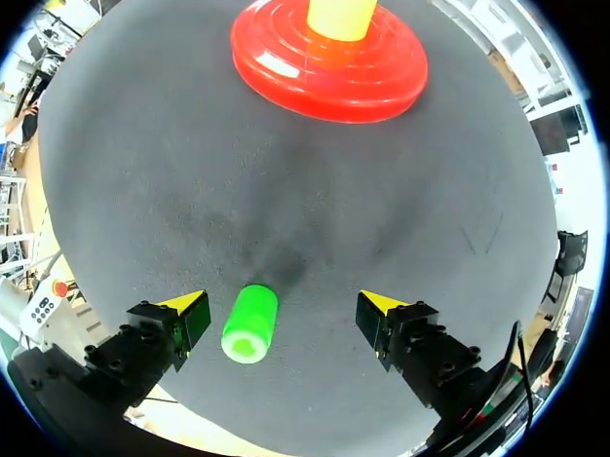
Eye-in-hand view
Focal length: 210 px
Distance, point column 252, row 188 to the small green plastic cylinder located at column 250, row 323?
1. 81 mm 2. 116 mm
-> 1.
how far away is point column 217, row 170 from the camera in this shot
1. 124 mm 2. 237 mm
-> 1.
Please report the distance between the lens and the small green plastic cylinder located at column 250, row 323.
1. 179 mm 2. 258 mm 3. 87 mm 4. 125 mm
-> 3.
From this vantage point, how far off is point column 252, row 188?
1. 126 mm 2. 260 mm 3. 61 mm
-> 1.
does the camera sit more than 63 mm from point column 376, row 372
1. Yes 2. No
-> 1.
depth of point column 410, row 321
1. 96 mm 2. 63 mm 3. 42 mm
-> 2.
